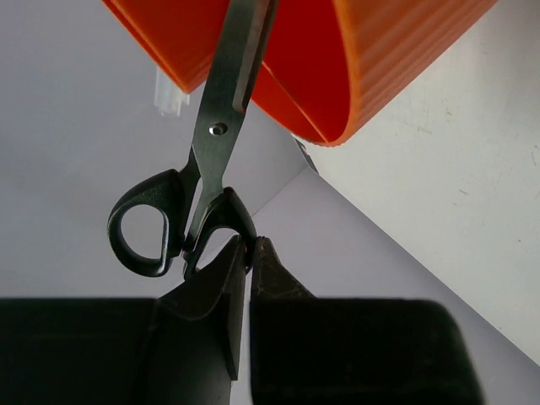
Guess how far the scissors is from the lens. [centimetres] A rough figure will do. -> 14
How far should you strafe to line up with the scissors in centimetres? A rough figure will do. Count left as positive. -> 3
